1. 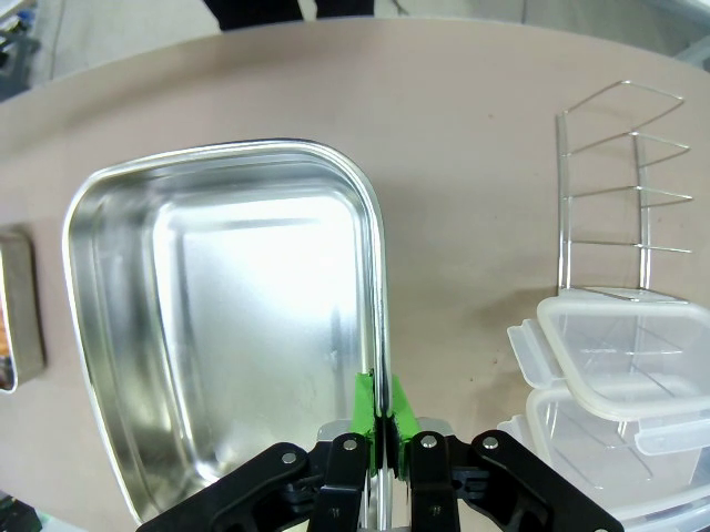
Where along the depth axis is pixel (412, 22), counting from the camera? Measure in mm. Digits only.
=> 301
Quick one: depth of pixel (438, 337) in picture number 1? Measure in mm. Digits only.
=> 326
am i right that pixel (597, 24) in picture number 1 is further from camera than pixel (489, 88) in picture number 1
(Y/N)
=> Y.
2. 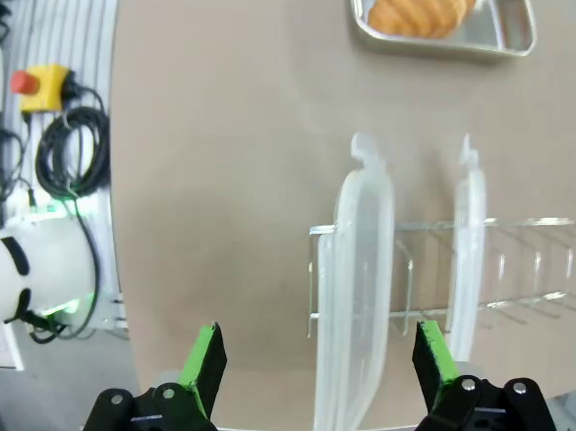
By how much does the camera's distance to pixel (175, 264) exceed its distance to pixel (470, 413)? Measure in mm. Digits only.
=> 274
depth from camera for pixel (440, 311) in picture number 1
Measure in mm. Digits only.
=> 324
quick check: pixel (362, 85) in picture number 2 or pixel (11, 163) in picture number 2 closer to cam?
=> pixel (362, 85) in picture number 2
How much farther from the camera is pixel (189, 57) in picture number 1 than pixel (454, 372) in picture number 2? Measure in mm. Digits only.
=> 224
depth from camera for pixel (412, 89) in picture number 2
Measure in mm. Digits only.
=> 320
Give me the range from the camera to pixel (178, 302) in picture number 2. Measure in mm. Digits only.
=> 355
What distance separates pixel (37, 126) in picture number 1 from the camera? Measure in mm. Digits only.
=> 339
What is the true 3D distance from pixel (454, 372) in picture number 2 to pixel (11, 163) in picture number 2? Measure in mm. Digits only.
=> 694
